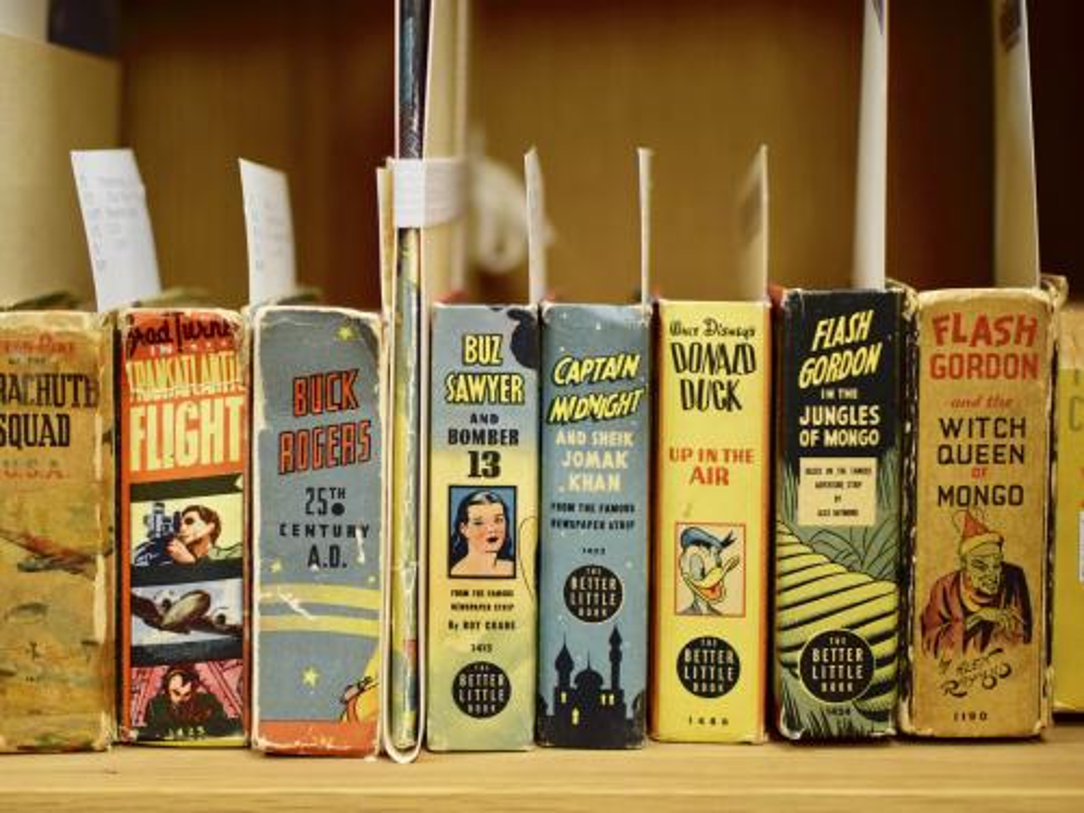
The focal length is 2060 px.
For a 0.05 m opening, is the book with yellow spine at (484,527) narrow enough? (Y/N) Y
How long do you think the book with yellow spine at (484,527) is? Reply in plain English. At its longest, the book with yellow spine at (484,527) measures roughly 0.113 m.
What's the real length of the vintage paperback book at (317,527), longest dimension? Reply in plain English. Tip to tip, the vintage paperback book at (317,527) measures about 0.113 m.
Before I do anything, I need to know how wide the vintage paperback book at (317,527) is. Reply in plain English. From the image, the width of the vintage paperback book at (317,527) is estimated at 0.033 m.
